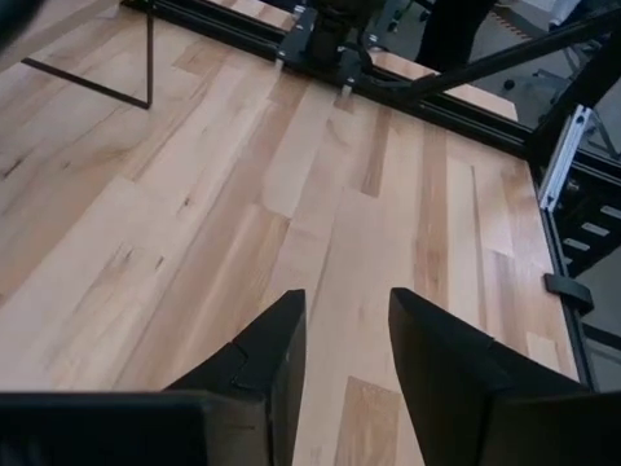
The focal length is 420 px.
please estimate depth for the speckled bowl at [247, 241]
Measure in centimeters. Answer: Not visible
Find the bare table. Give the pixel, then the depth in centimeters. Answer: [157, 260], 36.5 cm
